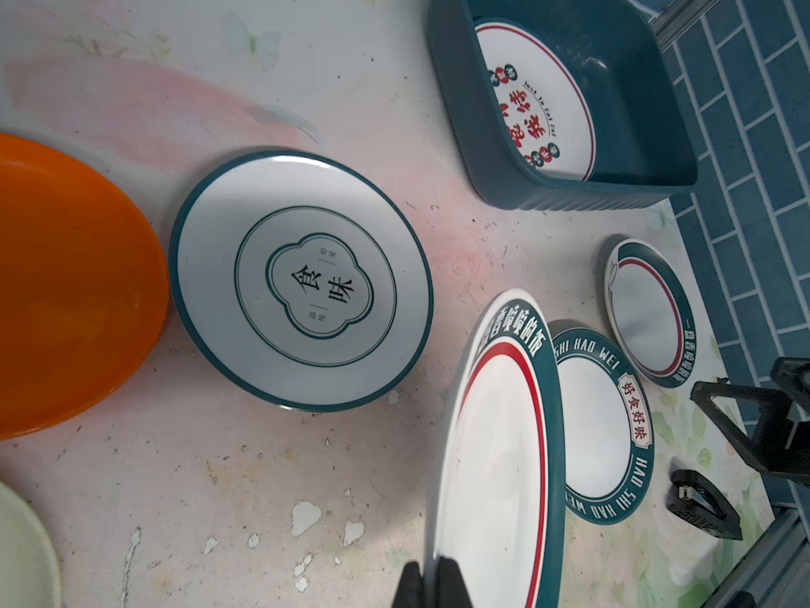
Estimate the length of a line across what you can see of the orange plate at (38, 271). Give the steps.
Real size: about 14.2 cm
Opposite edges: (37, 144), (37, 429)
Size in pixels = 429 - 144 = 285 px
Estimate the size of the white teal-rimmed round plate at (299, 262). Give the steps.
Real size: about 17.6 cm
Opposite edges: (225, 375), (375, 187)
Size in pixels = sqrt((375 - 225)^2 + (375 - 187)^2) = 241 px
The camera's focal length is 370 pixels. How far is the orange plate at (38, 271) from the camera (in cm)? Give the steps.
Distance = focal length * real size / size in pixels = 370 * 14.2 / 285 = 18.4 cm
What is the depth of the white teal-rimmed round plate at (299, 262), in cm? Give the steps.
Distance = focal length * real size / size in pixels = 370 * 17.6 / 241 = 27.0 cm
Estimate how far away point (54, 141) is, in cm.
22.4
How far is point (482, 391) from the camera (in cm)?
16.9
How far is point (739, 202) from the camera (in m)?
0.57
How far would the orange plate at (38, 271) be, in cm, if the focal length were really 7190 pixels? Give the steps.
Distance = focal length * real size / size in pixels = 7190 * 14.2 / 285 = 358.2 cm
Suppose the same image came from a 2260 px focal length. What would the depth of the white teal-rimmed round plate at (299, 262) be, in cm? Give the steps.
Distance = focal length * real size / size in pixels = 2260 * 17.6 / 241 = 165.0 cm
